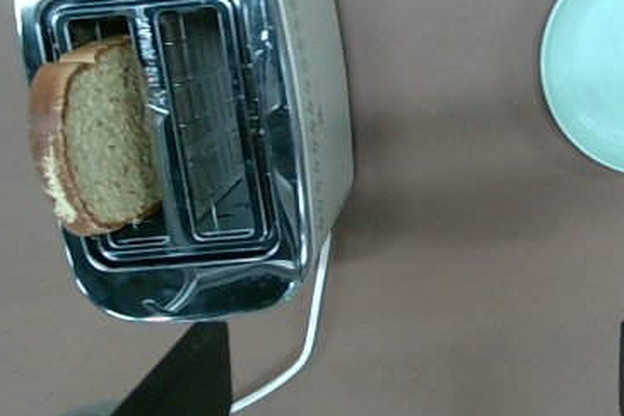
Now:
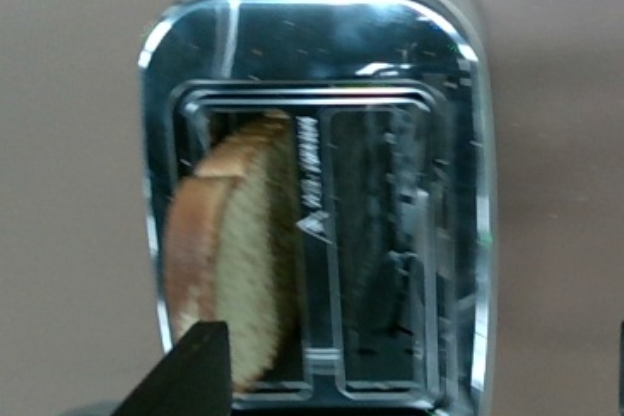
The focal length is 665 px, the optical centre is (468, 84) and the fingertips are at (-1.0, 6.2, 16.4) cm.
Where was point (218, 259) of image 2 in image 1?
[70, 116]
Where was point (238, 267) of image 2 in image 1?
[94, 132]
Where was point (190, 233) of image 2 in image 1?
[46, 97]
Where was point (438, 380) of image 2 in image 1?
[269, 225]
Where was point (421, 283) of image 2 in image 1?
[247, 146]
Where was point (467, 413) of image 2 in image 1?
[292, 249]
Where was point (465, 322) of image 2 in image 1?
[285, 176]
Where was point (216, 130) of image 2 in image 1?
[84, 40]
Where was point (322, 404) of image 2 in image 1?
[180, 250]
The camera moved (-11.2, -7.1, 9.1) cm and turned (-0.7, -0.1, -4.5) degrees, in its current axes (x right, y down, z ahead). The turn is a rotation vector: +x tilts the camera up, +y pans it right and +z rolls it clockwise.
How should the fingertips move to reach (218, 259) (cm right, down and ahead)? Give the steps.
Same point in image 1: (70, 116)
Lens distortion: small
With the camera's turn undone = (70, 116) rotated by (0.7, 0.1, 4.5) degrees = (71, 77)
Disparity in y = 77 - 259 = -182 px
Pixels from centre = 77 - 84 = -7 px
Depth = (focal length * move down - pixels from centre * move ahead) / disparity = (665 * (-7.1) - (-7) * 9.1) / (-182) = (-4721.5 - (-63.7)) / (-182) = -4657.8 / (-182) = 25.6 cm
Right of the camera = (x - centre x) * depth / focal length = (218 - 468) * 25.6 / 665 = -9.6 cm
Down from the camera = (y - centre y) * depth / focal length = (259 - 84) * 25.6 / 665 = 6.7 cm
From the fingertips = (right, down, depth) - fingertips = (-9.6, 6.7, 25.6) - (-1.0, 6.2, 16.4) = (-8.6, 0.5, 9.2) cm
Would the fingertips close on that exact spot? no
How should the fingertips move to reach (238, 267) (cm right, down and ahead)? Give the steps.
Same point in image 1: (94, 132)
Lens distortion: small
With the camera's turn undone = (94, 132) rotated by (0.7, 0.1, 4.5) degrees = (93, 94)
Disparity in y = 94 - 267 = -173 px
Pixels from centre = 94 - 84 = 10 px
Depth = (focal length * move down - pixels from centre * move ahead) / disparity = (665 * (-7.1) - 10 * 9.1) / (-173) = (-4721.5 - 91) / (-173) = -4812.5 / (-173) = 27.8 cm
Right of the camera = (x - centre x) * depth / focal length = (238 - 468) * 27.8 / 665 = -9.6 cm
Down from the camera = (y - centre y) * depth / focal length = (267 - 84) * 27.8 / 665 = 7.7 cm
From the fingertips = (right, down, depth) - fingertips = (-9.6, 7.7, 27.8) - (-1.0, 6.2, 16.4) = (-8.6, 1.5, 11.4) cm
Would the fingertips close on that exact spot? no
